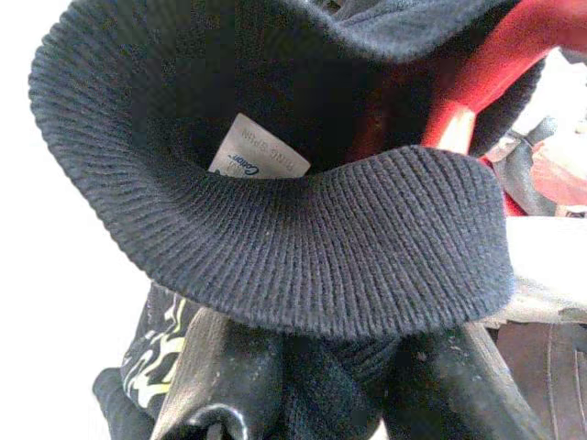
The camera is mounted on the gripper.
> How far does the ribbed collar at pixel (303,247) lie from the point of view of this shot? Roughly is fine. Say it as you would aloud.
Six centimetres.
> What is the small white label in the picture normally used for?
It is normally used to give information about an item, such as its material or brand.
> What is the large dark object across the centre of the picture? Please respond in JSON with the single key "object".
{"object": "ribbed knit fabric band"}
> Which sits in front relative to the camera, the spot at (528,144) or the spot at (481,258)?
The spot at (481,258).
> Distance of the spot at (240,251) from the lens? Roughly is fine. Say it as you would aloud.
Six centimetres.
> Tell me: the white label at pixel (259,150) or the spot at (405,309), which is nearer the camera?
The spot at (405,309).
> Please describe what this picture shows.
The picture shows a close view of a dark ribbed knit fabric band with a white label inside it, a red object at the upper right, and dark gripper fingers at the bottom.
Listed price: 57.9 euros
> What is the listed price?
The listed price is 57.9 euros.
